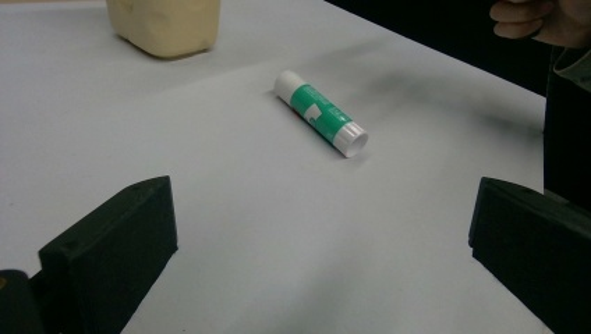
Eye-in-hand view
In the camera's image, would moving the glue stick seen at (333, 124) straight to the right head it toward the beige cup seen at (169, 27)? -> no
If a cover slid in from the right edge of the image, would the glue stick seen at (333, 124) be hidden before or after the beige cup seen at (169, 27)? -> before
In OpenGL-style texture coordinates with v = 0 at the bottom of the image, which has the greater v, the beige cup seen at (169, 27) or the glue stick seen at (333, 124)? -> the beige cup
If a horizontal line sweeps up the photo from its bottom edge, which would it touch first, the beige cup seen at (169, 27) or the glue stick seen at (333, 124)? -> the glue stick
